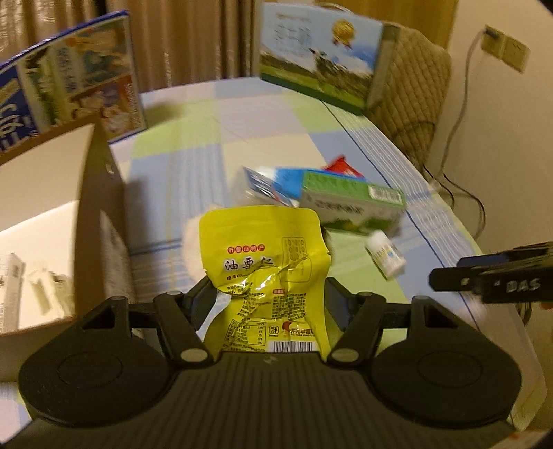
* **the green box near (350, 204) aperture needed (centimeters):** 5.8
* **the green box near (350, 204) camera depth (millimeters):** 257
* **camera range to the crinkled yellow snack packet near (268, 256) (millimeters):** 135
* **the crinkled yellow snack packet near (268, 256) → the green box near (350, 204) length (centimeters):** 15.1
